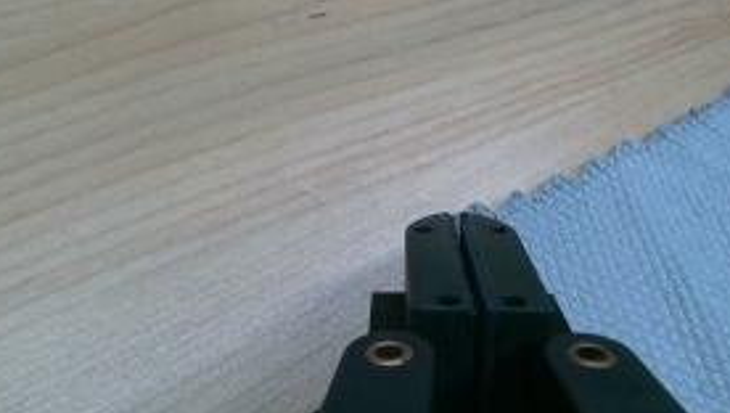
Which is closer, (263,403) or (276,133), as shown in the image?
(263,403)

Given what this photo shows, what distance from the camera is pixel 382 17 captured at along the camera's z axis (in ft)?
0.57

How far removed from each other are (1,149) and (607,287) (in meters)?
0.13

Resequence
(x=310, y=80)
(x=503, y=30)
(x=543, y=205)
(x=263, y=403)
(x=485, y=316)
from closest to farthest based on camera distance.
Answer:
1. (x=485, y=316)
2. (x=263, y=403)
3. (x=543, y=205)
4. (x=310, y=80)
5. (x=503, y=30)

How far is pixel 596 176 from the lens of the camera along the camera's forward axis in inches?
5.70

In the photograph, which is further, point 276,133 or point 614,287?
point 276,133

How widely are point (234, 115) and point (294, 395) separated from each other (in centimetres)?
7.2

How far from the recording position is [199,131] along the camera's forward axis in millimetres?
141

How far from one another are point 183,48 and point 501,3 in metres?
0.10

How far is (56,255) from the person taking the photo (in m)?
0.12

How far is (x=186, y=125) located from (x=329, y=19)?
0.06m

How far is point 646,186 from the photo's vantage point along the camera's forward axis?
5.60 inches

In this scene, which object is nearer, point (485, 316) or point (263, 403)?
point (485, 316)

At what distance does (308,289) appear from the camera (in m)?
0.12

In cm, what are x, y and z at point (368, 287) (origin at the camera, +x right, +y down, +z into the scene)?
(0.1, 1.7, 12.2)

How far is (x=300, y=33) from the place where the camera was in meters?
0.17

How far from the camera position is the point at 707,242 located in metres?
0.13

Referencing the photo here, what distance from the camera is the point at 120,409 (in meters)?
0.10

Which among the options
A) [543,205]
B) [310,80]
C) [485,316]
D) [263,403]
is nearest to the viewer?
[485,316]

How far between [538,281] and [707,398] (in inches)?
1.76

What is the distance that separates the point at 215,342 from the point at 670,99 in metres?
0.15

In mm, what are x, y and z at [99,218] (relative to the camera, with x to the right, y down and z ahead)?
(-56, 3, 125)

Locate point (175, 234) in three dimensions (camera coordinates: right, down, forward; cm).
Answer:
(-4.0, 0.6, 12.5)
